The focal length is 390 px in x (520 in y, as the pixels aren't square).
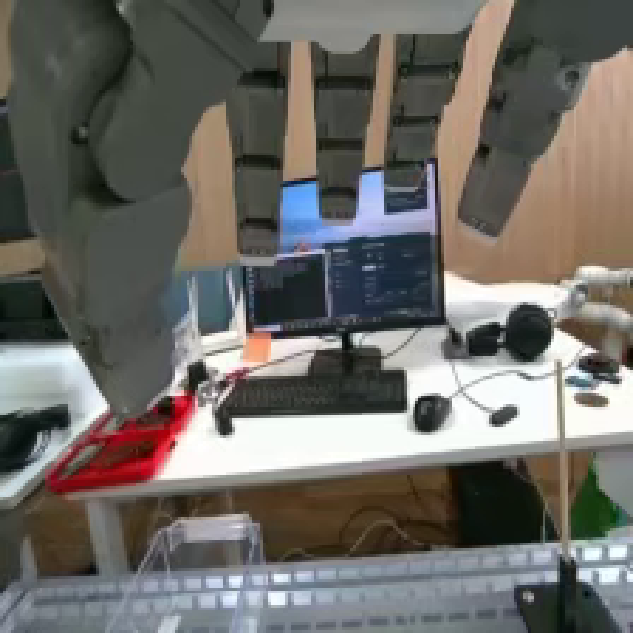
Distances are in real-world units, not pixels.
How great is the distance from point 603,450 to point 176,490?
79.3 centimetres

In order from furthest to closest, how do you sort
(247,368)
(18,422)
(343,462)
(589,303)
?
1. (589,303)
2. (247,368)
3. (18,422)
4. (343,462)

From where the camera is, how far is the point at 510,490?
975 mm

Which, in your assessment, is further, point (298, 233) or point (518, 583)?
point (298, 233)

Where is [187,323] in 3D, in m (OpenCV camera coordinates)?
(-0.394, 0.019, 1.148)

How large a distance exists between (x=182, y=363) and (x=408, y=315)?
65.1cm

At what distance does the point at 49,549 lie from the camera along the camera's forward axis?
5.674 ft

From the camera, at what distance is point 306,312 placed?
105.3cm

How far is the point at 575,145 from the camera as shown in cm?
239.3

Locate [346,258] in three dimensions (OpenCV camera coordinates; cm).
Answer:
(6.7, -11.2, 102.2)

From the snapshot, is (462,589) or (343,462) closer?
(462,589)

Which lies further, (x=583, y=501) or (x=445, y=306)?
(x=583, y=501)

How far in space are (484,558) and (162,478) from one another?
1.853 feet

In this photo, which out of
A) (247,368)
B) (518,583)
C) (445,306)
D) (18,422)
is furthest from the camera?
(247,368)

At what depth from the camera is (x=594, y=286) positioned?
7.566ft

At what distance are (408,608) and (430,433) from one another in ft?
1.324

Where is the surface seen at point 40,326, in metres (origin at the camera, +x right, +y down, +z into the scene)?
(-0.751, 0.023, 1.030)

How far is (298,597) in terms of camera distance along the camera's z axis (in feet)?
1.266

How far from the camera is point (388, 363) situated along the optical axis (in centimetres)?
105.2

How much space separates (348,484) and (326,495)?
120mm

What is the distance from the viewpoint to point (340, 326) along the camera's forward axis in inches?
40.83

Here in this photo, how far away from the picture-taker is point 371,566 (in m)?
0.405

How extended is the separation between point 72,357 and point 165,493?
0.447 m
